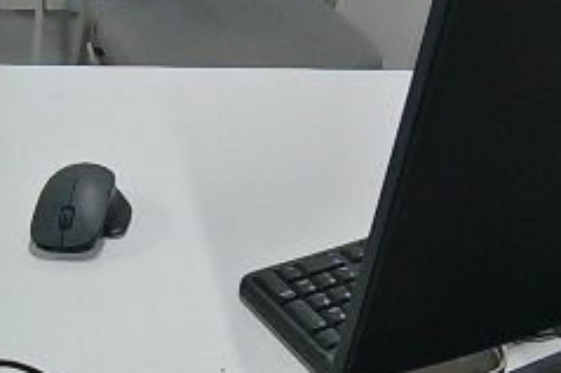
**Teleop here, how wide is the mouse so I can set the jaws? I need it in cm. A rough figure will do. Just the number.**
8

